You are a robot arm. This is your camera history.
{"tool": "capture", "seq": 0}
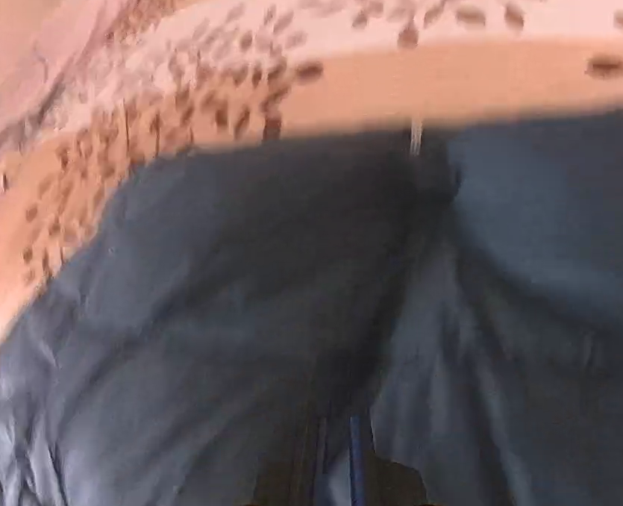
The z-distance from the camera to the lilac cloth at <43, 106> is 69.5cm.
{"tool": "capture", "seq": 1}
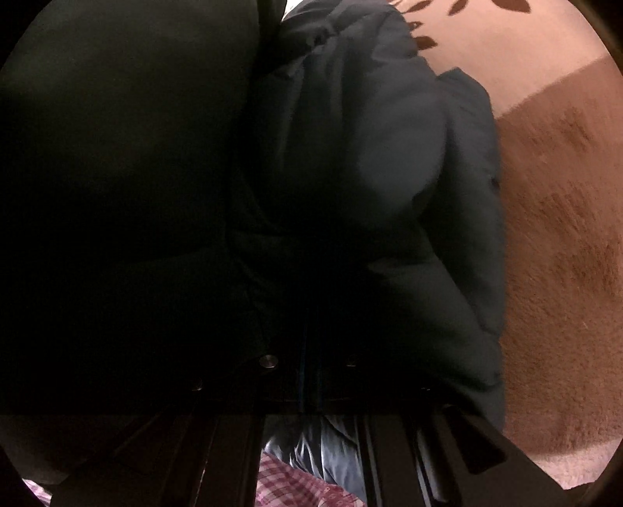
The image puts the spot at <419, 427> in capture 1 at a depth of 4.7cm.
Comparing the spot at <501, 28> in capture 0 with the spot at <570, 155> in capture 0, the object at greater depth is the spot at <501, 28> in capture 0.
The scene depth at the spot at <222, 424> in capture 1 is 5.0cm.
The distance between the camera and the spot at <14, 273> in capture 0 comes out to 45.7cm.
